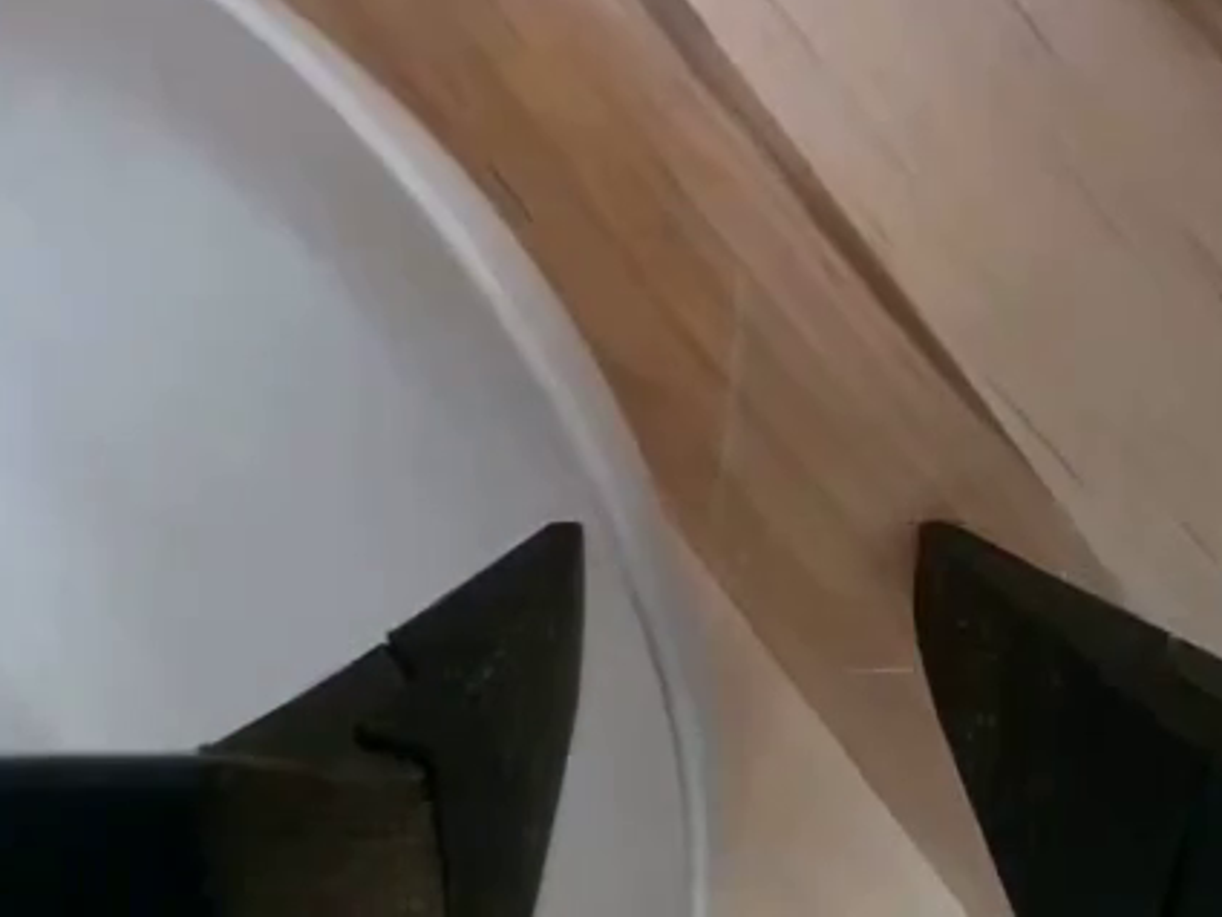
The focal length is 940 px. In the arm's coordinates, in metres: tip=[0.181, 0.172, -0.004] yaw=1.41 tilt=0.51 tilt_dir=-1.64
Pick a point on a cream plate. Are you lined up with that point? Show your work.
Cream plate: at (85, 399)
Going straight down, the gripper lands at: (770, 555)
Offset right in the image ≈ -0.112 m
Offset up in the image ≈ 0.002 m
Image right, in the arm's axes = (cos(yaw), sin(yaw)) = (cos(1.41), sin(1.41)) = (0.160, 0.987)
Image up, in the arm's axes = (-sin(yaw), cos(yaw)) = (-0.987, 0.160)
Move = offset right · image right + offset up · image up = -0.112 · (0.160, 0.987) + 0.002 · (-0.987, 0.160) = (-0.020, -0.110) m
Goal = tip + move = (0.181, 0.172) + (-0.020, -0.110) = (0.161, 0.062) m
Distance to move = √((-0.020)² + (-0.110)²) = 0.112 m
Lined up (within 0.02 m)? 0.112 ≥ 0.02, so no
